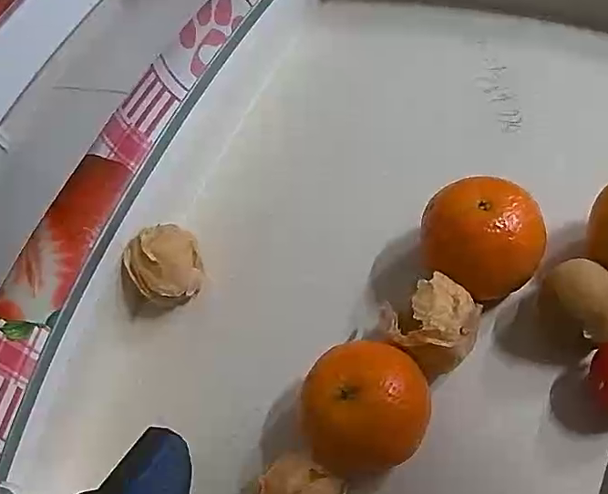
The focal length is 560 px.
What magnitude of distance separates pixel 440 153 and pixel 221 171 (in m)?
0.093

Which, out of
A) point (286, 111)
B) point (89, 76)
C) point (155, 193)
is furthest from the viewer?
point (89, 76)

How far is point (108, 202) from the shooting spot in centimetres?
23.3

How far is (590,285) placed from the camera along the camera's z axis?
5.71 inches

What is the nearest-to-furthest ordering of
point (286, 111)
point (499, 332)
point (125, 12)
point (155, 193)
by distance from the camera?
1. point (499, 332)
2. point (155, 193)
3. point (286, 111)
4. point (125, 12)

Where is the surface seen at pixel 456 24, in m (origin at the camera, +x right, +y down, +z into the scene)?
(0.069, -0.107, 0.247)

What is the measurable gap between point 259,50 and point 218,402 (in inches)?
6.21

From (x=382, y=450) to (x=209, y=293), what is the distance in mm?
98

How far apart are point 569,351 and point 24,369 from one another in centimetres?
20.8

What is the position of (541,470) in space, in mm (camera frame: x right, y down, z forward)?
(68, 66, 145)

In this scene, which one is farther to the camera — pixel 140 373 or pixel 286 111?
pixel 286 111

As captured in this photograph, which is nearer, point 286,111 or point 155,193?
point 155,193

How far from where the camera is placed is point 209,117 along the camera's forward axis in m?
0.235

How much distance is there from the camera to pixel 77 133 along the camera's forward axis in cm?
124.1

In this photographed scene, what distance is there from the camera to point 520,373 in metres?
0.162

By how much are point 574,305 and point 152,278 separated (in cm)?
14.2

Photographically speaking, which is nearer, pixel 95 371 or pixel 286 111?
pixel 95 371

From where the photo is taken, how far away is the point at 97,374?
7.99 inches

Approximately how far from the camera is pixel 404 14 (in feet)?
0.855

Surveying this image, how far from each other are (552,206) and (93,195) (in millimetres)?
184

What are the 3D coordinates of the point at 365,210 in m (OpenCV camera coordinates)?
(0.023, -0.013, 0.209)

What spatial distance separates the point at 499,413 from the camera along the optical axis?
0.158m

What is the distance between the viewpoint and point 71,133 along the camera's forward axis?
49.24 inches
